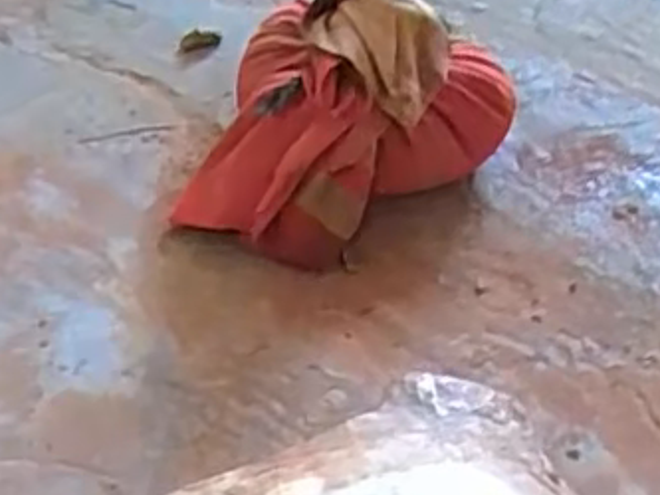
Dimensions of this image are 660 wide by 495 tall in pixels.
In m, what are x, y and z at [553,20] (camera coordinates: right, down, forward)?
(0.170, -0.173, 0.846)

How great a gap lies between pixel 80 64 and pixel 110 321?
0.26 m

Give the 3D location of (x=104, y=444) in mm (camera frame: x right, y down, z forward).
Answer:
(-117, 102, 566)

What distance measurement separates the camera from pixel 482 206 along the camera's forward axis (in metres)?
0.70

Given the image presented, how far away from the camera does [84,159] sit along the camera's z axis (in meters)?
0.74

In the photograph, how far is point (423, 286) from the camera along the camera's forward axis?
2.139 feet

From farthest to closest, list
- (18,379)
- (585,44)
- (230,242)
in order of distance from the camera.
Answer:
1. (585,44)
2. (230,242)
3. (18,379)

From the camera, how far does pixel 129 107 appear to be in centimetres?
77.0

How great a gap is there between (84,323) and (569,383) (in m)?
0.27

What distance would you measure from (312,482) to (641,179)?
1.245ft

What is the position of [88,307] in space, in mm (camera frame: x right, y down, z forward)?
(-140, 35, 633)

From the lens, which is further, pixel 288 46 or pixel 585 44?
pixel 585 44

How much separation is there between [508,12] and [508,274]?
27.7 cm

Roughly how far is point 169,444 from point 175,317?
0.09m

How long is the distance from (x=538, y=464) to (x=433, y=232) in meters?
0.24

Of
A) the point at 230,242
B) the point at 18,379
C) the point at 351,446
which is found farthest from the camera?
the point at 230,242

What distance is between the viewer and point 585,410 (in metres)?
0.59

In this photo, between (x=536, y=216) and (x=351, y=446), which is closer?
(x=351, y=446)

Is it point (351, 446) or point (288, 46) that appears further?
point (288, 46)

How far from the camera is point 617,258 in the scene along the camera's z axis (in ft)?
2.18

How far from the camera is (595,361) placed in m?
0.62

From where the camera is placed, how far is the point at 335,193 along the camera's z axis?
2.099 feet

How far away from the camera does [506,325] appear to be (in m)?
0.63
